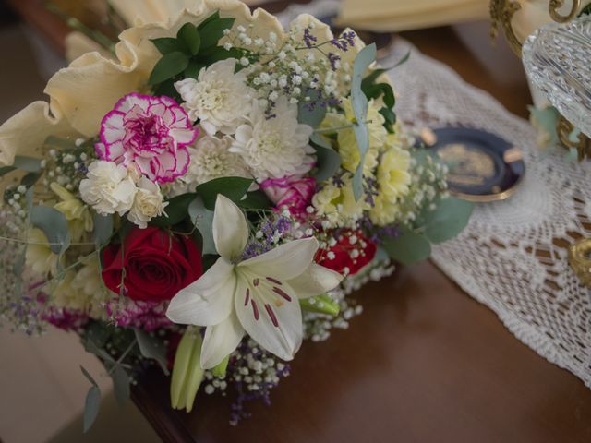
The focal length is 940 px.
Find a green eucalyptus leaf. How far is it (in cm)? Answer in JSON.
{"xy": [360, 113], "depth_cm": 61.8}
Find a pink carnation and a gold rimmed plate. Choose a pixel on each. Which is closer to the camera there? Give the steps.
Pink carnation: at (148, 136), depth ≈ 60.0 cm
Gold rimmed plate: at (477, 162), depth ≈ 83.1 cm
Depths: 60.0 < 83.1
Closer: pink carnation
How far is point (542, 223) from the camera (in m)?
0.78
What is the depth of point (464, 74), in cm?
96.6
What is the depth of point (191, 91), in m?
0.62
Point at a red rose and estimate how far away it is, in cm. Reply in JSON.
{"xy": [151, 265], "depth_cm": 62.3}
